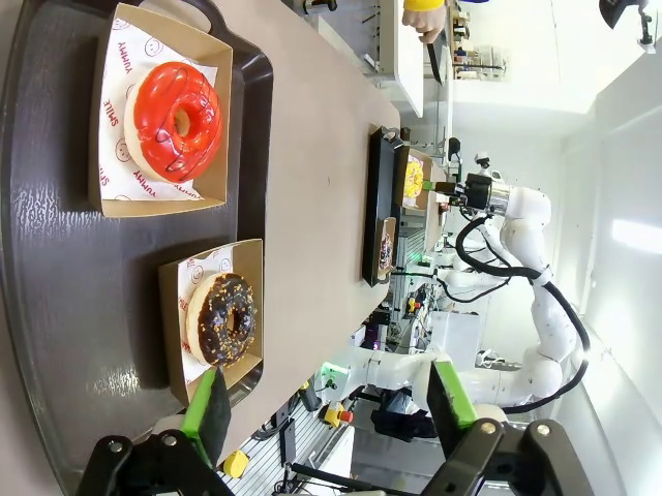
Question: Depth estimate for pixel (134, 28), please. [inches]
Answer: I'd estimate 8.4 inches.

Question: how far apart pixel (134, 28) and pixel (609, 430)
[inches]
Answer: Close to 136.7 inches.

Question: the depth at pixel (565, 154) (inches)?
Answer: Somewhere near 158.8 inches.

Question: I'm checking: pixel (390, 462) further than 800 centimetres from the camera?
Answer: No.

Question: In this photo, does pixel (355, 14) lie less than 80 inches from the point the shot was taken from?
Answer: No.

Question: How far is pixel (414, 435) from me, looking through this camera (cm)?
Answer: Its depth is about 317.5 centimetres.

